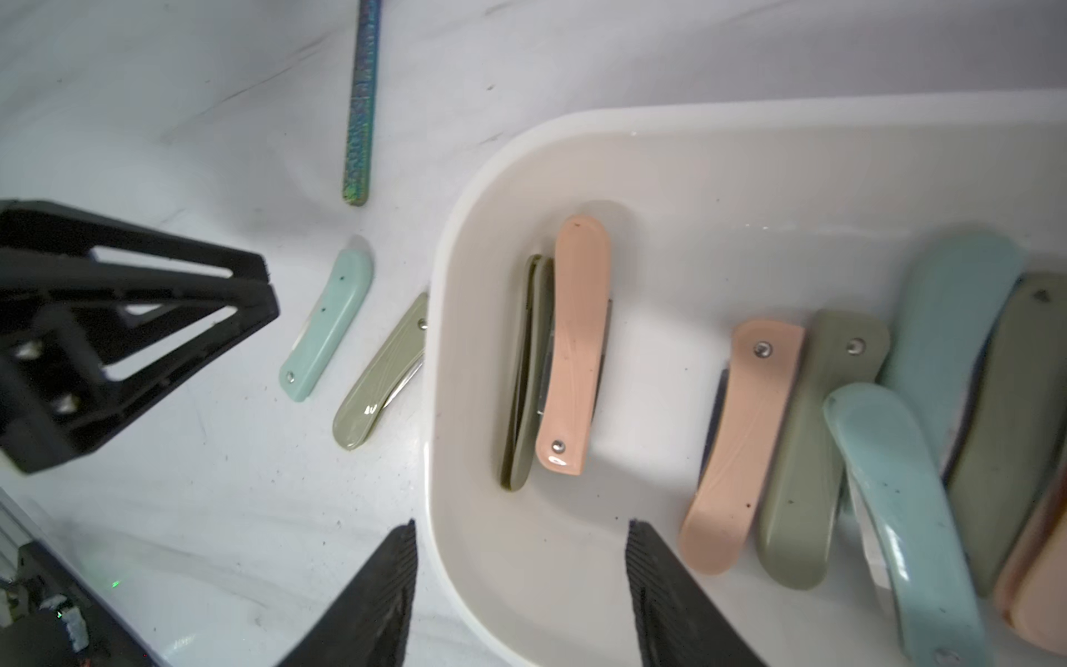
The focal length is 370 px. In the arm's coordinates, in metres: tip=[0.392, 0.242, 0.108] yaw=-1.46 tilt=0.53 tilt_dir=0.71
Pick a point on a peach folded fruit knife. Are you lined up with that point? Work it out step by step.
Peach folded fruit knife: at (574, 346)
Spot straight below the gripper: (572, 456)
Error right in the image ≈ 0.001 m
Error up in the image ≈ 0.044 m
Image right, in the arm's axes = (cos(yaw), sin(yaw)) = (cos(-1.46), sin(-1.46)) = (0.111, -0.994)
Image up, in the arm's axes = (-sin(yaw), cos(yaw)) = (0.994, 0.111)
Move = error right × image right + error up × image up = 0.001 × (0.111, -0.994) + 0.044 × (0.994, 0.111) = (0.044, 0.004) m
Target = tip + move = (0.392, 0.242) + (0.044, 0.004) = (0.436, 0.246) m
Distance to move = √(0.044² + 0.004²) = 0.044 m
Lined up (within 0.02 m)? 0.044 ≥ 0.02, so no
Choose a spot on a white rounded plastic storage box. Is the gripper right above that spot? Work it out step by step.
White rounded plastic storage box: at (448, 300)
Spot straight below the gripper: (572, 456)
Error right in the image ≈ -0.035 m
Error up in the image ≈ 0.060 m
Image right, in the arm's axes = (cos(yaw), sin(yaw)) = (cos(-1.46), sin(-1.46)) = (0.111, -0.994)
Image up, in the arm's axes = (-sin(yaw), cos(yaw)) = (0.994, 0.111)
Move = error right × image right + error up × image up = -0.035 × (0.111, -0.994) + 0.060 × (0.994, 0.111) = (0.056, 0.041) m
Target = tip + move = (0.392, 0.242) + (0.056, 0.041) = (0.448, 0.283) m
Distance to move = √(0.056² + 0.041²) = 0.069 m
Lined up (within 0.02 m)? 0.069 ≥ 0.02, so no
